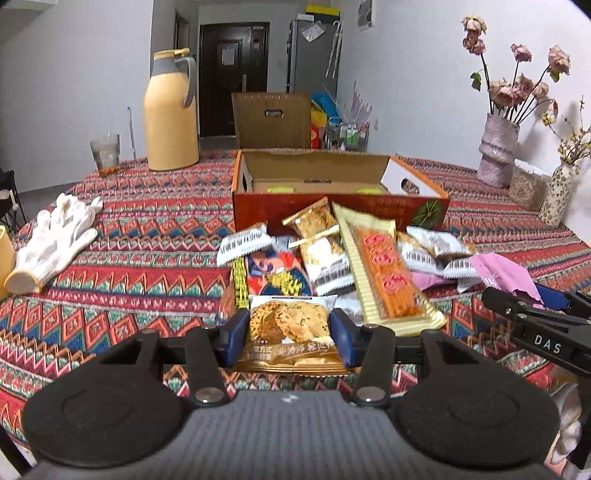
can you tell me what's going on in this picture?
a black gripper faces a pile of wrapped snacks in front of an open box on a table with a red patterned cloth, with a pitcher, gloves and vases of flowers around it.
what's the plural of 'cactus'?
cacti or cactuses
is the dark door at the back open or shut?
shut
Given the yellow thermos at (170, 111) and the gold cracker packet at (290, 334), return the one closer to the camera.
The gold cracker packet.
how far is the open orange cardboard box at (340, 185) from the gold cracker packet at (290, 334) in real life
48.5 centimeters or so.
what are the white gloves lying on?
the white gloves are lying on the patterned tablecloth.
